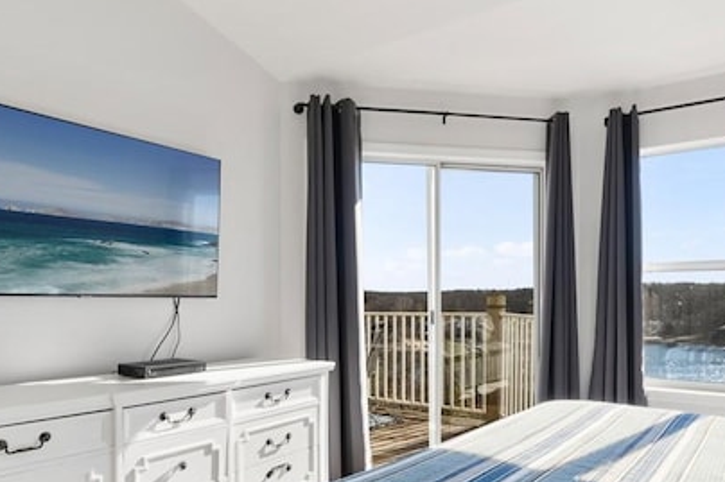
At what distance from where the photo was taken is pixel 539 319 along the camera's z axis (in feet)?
11.8

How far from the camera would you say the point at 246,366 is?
285 centimetres

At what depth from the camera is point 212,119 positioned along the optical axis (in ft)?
10.4

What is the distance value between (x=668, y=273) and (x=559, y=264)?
0.67 metres

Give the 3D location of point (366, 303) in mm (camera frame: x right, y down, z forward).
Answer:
(37, 388, 3559)

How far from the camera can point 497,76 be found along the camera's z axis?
134 inches

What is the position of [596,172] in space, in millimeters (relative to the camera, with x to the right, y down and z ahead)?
(1468, -427, 3525)

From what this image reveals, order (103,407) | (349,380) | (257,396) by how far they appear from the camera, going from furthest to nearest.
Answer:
(349,380) > (257,396) > (103,407)

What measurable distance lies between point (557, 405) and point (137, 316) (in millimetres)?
1855

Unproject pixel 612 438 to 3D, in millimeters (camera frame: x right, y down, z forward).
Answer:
(728, 574, 1583)

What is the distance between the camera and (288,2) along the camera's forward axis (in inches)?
116

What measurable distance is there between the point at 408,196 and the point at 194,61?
139cm

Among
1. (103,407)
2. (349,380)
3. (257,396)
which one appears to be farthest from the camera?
(349,380)

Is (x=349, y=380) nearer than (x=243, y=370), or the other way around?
(x=243, y=370)

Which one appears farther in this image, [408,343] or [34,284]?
[408,343]

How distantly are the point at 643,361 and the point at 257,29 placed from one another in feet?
9.33

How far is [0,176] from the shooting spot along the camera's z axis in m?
2.29

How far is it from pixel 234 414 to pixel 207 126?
1473 millimetres

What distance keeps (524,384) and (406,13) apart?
234 cm

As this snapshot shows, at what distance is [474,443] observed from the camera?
157cm

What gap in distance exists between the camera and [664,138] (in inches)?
131

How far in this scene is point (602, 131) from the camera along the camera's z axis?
353cm

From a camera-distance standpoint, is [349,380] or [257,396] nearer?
[257,396]
